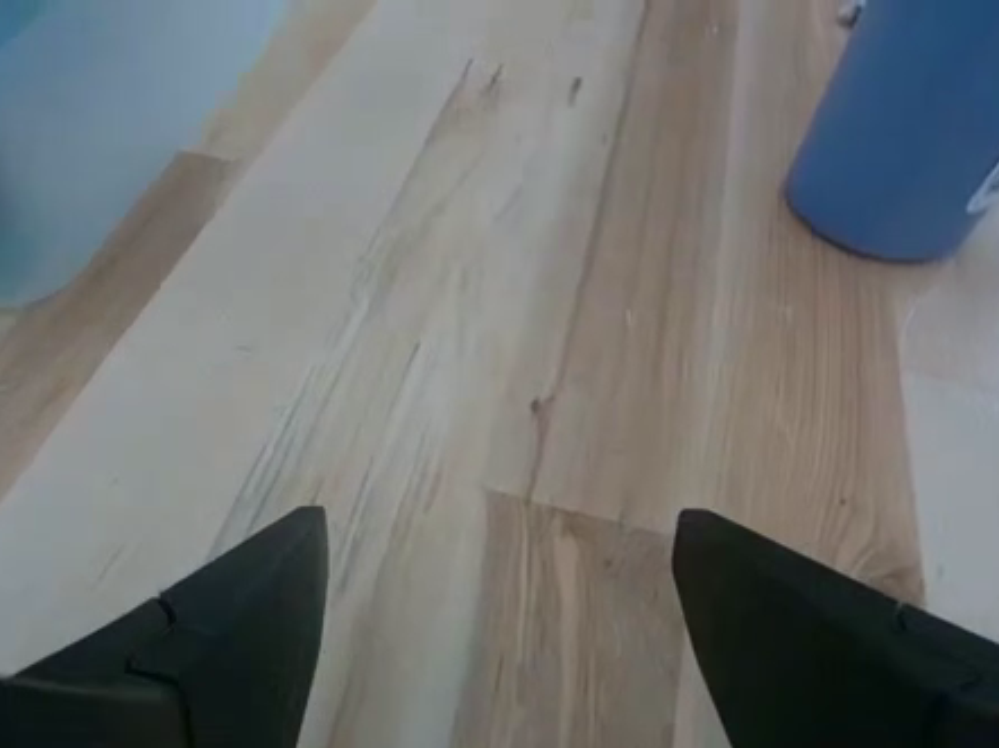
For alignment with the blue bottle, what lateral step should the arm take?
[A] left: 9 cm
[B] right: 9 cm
[B] right: 9 cm

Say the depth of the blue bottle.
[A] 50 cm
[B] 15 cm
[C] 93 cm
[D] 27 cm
[B] 15 cm

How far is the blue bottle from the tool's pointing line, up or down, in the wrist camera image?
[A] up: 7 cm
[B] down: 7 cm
[A] up: 7 cm

